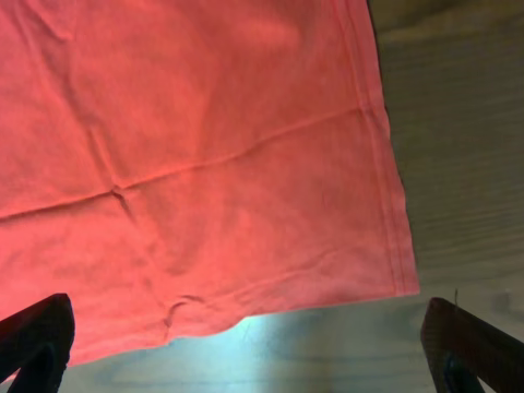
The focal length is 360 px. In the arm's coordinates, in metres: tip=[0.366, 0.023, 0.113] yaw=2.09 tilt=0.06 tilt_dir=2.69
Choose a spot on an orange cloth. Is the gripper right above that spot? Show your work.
Orange cloth: at (147, 162)
Where the gripper would land: (238, 173)
Offset right in the image ≈ -0.052 m
Offset up in the image ≈ 0.007 m
Image right, in the arm's axes = (cos(yaw), sin(yaw)) = (cos(2.09), sin(2.09)) = (-0.496, 0.868)
Image up, in the arm's axes = (-sin(yaw), cos(yaw)) = (-0.868, -0.496)
Move = offset right × image right + offset up × image up = -0.052 × (-0.496, 0.868) + 0.007 × (-0.868, -0.496) = (0.020, -0.049) m
Target = tip + move = (0.366, 0.023) + (0.020, -0.049) = (0.386, -0.026) m
Distance to move = √(0.020² + (-0.049)²) = 0.053 m
Lined up (within 0.02 m)? 0.053 ≥ 0.02, so no
